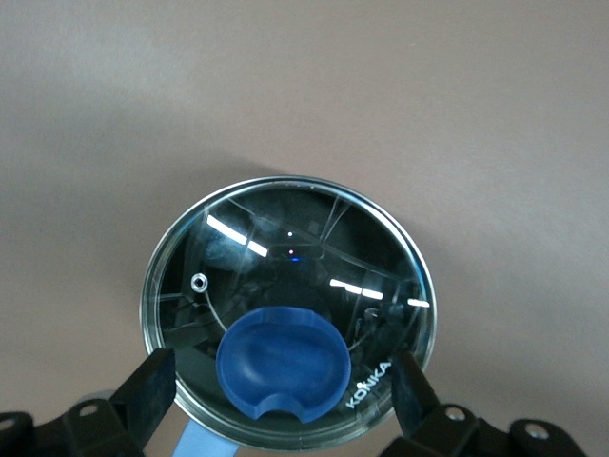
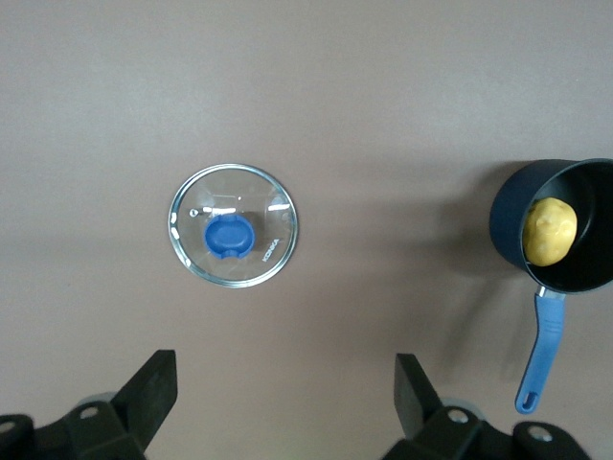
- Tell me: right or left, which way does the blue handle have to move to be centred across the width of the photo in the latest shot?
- left
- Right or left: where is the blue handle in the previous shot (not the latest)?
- left
